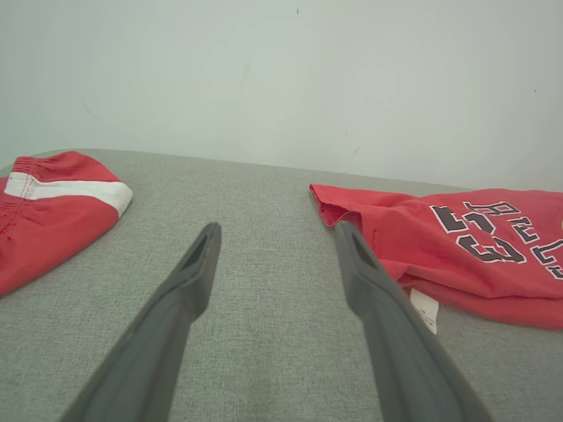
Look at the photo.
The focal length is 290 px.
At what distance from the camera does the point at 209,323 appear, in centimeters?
20.0 cm
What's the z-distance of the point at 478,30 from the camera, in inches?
22.3 in
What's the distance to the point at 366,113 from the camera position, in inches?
24.6 in
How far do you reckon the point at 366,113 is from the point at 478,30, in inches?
10.4 in
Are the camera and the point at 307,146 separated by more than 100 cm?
No
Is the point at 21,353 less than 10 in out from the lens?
Yes
